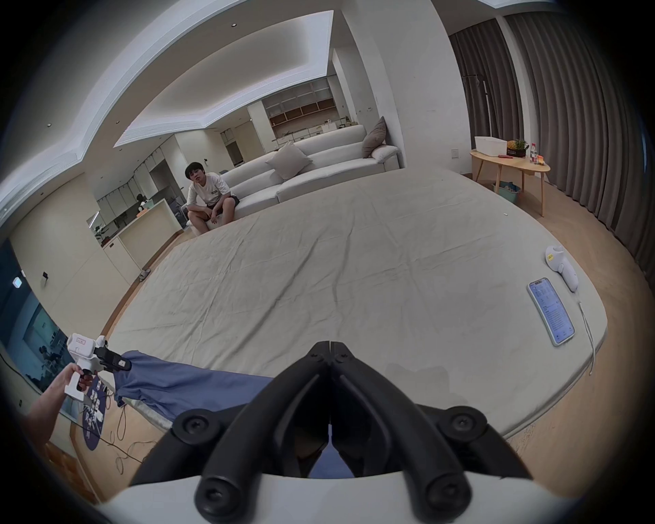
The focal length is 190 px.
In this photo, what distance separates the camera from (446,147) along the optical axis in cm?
147.5

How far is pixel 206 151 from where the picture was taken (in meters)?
4.560

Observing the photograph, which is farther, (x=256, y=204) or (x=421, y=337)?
(x=256, y=204)

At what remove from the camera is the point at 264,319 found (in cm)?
42.5

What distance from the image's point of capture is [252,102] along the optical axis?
4054 millimetres

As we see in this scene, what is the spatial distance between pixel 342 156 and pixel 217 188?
1.564m

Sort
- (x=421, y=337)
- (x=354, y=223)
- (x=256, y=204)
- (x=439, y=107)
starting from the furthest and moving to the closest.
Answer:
(x=256, y=204) → (x=439, y=107) → (x=354, y=223) → (x=421, y=337)

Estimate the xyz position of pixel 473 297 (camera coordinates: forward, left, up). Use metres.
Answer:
(0.304, -0.285, -0.070)

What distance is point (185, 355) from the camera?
391 millimetres

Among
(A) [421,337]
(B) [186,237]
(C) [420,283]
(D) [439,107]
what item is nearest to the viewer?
(A) [421,337]

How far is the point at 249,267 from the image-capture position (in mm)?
619

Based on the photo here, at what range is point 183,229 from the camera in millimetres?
4069

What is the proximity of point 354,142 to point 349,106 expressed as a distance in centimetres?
189.1

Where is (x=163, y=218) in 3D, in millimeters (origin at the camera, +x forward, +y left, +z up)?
(3439, 3855, 1021)

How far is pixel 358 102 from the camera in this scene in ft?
8.986

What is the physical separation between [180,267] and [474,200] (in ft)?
4.547

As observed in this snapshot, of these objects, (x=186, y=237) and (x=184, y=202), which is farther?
(x=184, y=202)

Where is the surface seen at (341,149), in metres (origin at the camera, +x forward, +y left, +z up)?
(2.132, -0.175, 1.386)

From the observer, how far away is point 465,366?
0.225 m

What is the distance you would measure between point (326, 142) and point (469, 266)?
2.362m

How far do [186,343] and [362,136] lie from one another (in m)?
2.573

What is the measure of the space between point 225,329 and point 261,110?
617.0 centimetres
